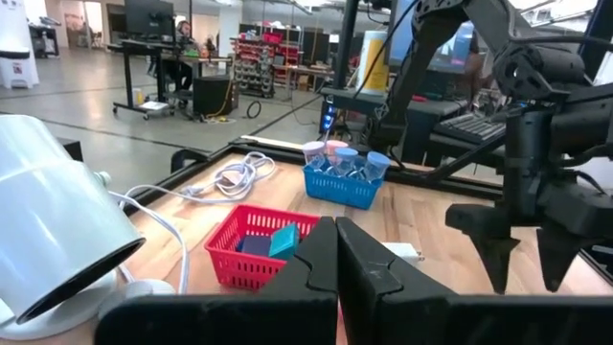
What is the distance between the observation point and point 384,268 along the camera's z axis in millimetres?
69

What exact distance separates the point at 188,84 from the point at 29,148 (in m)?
4.533

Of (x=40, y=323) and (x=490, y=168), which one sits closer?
(x=40, y=323)

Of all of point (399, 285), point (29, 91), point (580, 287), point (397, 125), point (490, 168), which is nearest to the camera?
point (399, 285)

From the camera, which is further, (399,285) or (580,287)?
(580,287)

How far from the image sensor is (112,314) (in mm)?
36

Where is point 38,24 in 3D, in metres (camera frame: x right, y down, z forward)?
(-3.988, -2.226, 4.532)

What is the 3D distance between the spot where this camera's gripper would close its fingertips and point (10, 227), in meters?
0.264

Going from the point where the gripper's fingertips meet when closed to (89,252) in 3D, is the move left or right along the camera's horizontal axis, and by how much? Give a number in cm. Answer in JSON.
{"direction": "left", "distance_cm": 18.6}

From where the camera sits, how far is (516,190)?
0.342 meters

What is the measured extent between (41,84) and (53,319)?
5770mm

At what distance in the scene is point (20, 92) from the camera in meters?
4.289

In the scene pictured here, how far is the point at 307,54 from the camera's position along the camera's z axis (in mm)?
4963

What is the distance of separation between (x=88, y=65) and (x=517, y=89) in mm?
6557

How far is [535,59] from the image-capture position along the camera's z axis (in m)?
0.328

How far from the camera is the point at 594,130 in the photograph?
0.925ft

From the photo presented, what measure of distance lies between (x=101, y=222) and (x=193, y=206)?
0.870 ft

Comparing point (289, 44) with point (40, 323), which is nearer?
point (40, 323)

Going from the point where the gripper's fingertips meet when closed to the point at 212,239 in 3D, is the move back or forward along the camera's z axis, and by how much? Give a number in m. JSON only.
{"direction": "forward", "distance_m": 0.243}

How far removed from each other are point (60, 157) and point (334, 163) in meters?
0.427

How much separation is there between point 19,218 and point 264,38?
5.079 meters

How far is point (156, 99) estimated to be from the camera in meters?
4.234

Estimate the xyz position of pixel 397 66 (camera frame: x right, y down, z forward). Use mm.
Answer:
(296, -363, 1032)

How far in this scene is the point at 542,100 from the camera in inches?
12.60

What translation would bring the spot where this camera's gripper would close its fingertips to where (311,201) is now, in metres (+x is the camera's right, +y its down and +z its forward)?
(-0.005, 0.032, 0.491)

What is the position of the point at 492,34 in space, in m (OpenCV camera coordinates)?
(0.233, -0.179, 0.391)

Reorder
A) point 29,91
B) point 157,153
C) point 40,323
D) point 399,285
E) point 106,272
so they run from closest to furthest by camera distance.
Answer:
point 399,285
point 40,323
point 106,272
point 157,153
point 29,91
